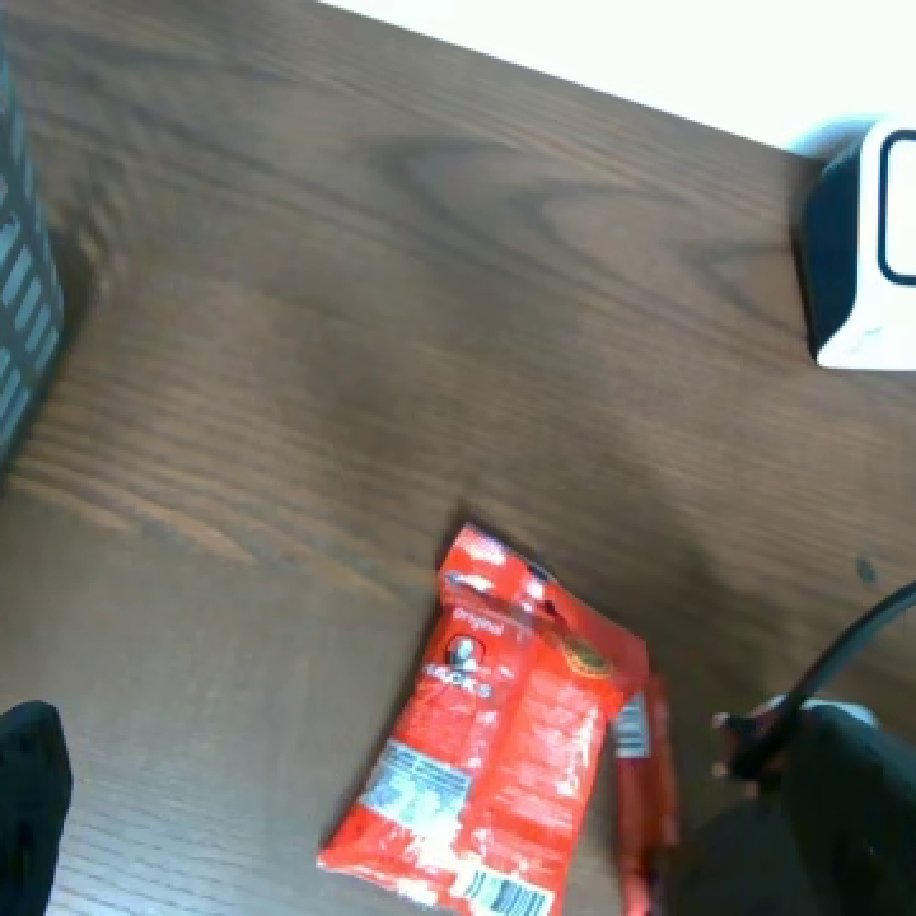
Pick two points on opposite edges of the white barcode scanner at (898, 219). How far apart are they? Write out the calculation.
Physical size ~ 13.9 cm
Edges: (898, 125), (898, 370)
Size in the image = 370 - 125 = 245 px
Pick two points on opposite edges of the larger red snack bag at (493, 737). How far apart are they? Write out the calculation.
Physical size ~ 9.3 cm
Edges: (407, 701), (594, 780)
Size in the image = sqrt((594 - 407)**2 + (780 - 701)**2) = 203 px
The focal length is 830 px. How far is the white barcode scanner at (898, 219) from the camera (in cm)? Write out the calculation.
Distance from the camera = focal length * physical size / size in the image = 830 * 13.9 / 245 = 47.1 cm
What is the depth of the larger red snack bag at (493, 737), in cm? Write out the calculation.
Distance from the camera = focal length * physical size / size in the image = 830 * 9.3 / 203 = 38.0 cm
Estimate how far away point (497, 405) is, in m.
0.459
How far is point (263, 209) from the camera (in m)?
0.473
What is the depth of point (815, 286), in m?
0.496
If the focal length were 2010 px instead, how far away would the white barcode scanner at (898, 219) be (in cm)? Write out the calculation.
Distance from the camera = focal length * physical size / size in the image = 2010 * 13.9 / 245 = 114.0 cm
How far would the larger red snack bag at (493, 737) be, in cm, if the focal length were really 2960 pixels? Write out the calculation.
Distance from the camera = focal length * physical size / size in the image = 2960 * 9.3 / 203 = 135.6 cm
